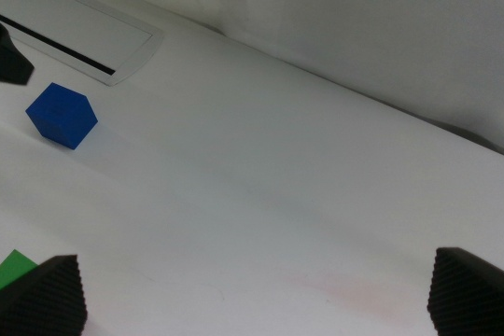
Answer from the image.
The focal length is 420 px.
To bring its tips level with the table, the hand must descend 324 millimeters.
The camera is 442 millimeters above the table.
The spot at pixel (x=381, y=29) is 105 millimeters above the table.
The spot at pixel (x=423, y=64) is 76 millimeters above the table.
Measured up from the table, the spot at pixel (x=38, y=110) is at 54 millimeters.
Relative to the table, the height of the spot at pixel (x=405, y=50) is 86 millimeters.
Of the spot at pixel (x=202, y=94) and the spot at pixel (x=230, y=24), the spot at pixel (x=202, y=94) is lower.
